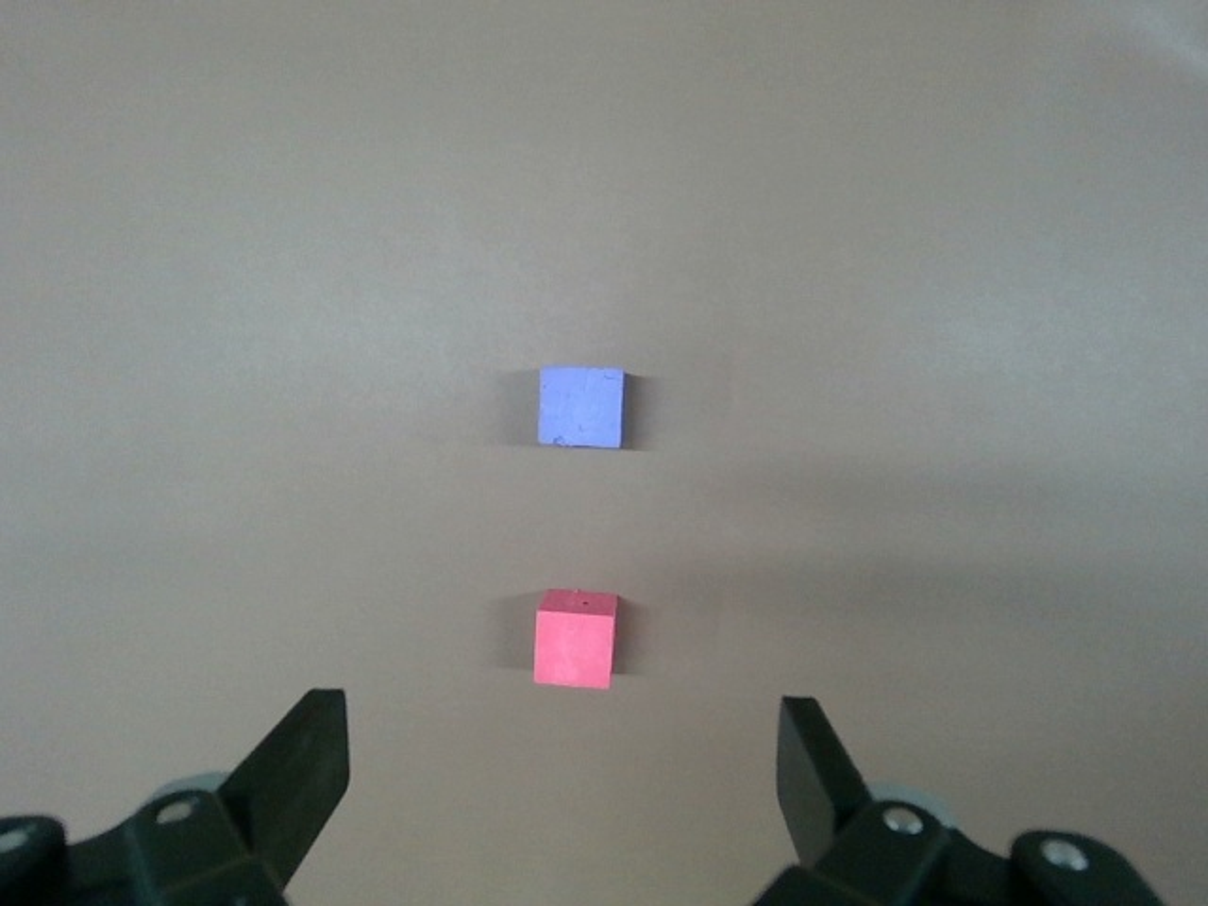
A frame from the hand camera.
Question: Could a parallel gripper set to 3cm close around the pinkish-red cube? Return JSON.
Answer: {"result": false}

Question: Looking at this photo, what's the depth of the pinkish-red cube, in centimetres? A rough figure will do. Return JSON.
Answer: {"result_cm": 57}

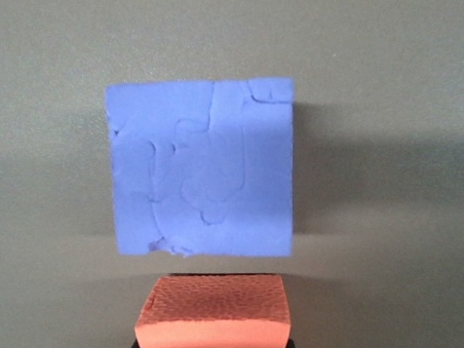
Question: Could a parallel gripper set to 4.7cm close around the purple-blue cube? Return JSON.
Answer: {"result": false}

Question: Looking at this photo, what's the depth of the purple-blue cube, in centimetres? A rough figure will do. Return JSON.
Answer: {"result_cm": 13}

